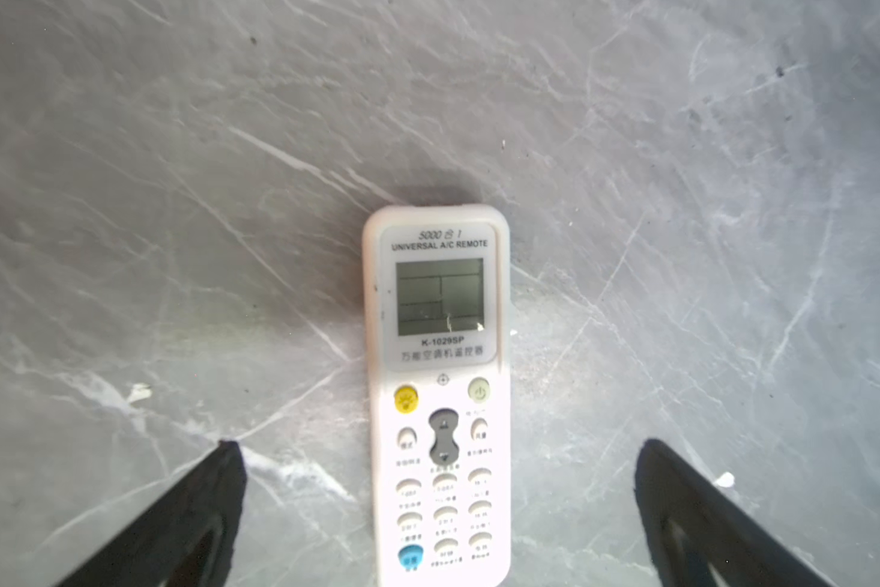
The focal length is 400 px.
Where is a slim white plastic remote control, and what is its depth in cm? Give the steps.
Location: (435, 254)
Edges: (370, 405), (509, 401)
Apparent size = √((509 - 370)² + (405 - 401)²) = 139 px
True size ≈ 4.9 cm
Distance = focal length × true size / apparent size = 400 × 4.9 / 139 = 14.1 cm
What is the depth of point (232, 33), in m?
0.135
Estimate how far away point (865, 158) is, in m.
0.185
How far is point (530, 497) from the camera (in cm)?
17.2
